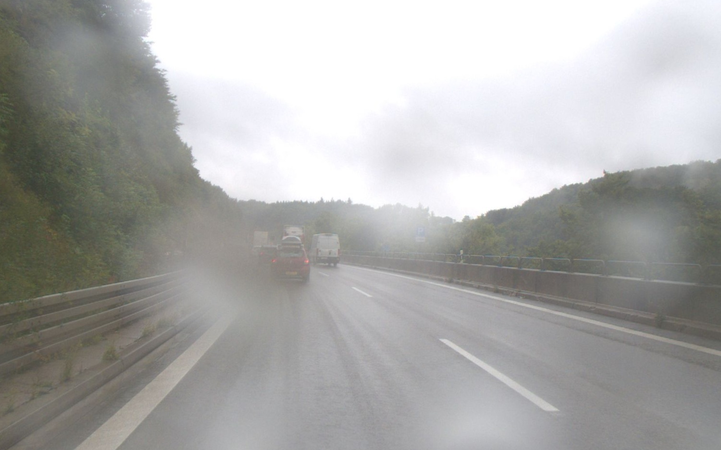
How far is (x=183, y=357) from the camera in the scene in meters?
10.7

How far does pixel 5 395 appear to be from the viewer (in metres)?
6.93

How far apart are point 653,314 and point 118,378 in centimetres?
1225

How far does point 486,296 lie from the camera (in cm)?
2635

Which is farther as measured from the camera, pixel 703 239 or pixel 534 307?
pixel 703 239

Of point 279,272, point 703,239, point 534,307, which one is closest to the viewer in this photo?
point 534,307

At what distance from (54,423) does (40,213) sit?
9.34 meters

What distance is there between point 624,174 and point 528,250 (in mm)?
7103

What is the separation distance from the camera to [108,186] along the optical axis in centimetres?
2110

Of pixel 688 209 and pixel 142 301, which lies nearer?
pixel 142 301

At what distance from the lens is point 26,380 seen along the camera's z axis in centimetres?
760

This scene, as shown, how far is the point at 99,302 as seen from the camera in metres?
10.8

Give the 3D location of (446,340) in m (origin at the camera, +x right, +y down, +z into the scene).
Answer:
(1.46, 1.88, 13.33)

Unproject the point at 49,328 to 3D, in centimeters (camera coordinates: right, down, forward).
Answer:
(-388, 123, 953)

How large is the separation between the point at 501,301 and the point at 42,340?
17.1 m

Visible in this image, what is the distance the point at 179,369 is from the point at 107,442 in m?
3.58

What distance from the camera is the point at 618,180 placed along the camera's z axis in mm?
44472

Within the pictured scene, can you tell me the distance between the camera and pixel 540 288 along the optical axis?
25.8 m

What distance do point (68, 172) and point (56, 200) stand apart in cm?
73

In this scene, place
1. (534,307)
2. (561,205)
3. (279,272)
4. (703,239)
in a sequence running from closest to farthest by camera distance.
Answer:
(534,307) → (279,272) → (703,239) → (561,205)

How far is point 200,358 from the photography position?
10598 mm

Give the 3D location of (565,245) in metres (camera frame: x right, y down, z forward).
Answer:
(12.27, 1.19, 46.87)

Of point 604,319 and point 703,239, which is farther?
point 703,239
